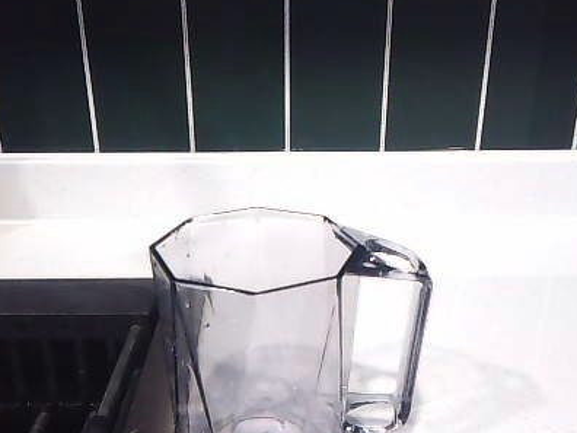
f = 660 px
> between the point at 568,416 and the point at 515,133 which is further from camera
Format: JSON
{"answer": "point at 515,133"}
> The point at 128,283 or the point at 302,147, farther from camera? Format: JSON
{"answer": "point at 302,147"}
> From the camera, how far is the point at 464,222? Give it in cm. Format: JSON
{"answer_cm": 55.1}
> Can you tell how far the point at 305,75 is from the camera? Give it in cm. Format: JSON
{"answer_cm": 52.2}
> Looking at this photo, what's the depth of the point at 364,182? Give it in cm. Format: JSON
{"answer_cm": 54.0}
